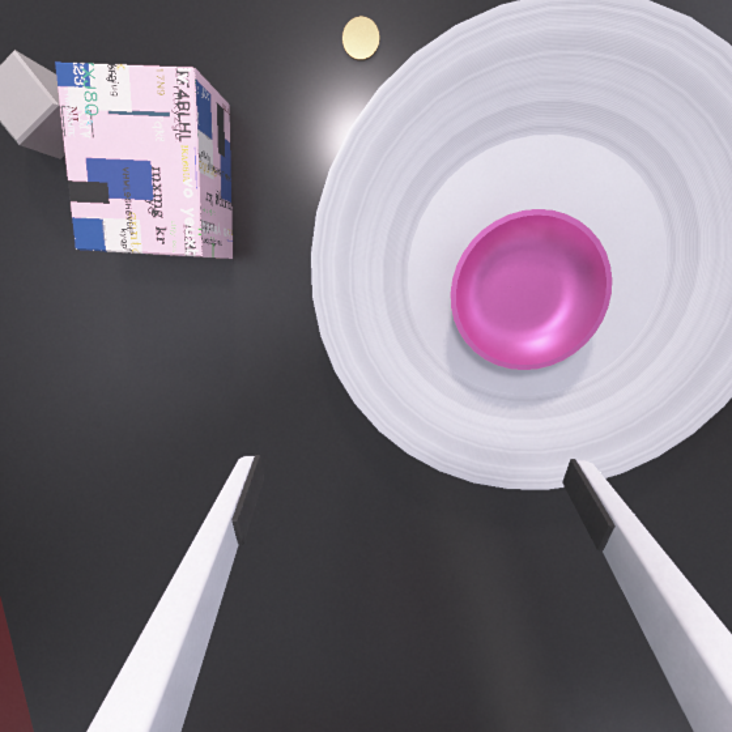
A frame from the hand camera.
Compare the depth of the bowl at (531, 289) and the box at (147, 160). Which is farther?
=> the bowl
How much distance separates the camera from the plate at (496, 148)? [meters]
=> 0.221 m
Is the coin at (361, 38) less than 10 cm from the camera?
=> no
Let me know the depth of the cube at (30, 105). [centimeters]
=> 20.2 cm
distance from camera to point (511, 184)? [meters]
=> 0.225 m
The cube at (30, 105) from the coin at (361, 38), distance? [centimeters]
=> 17.1 cm
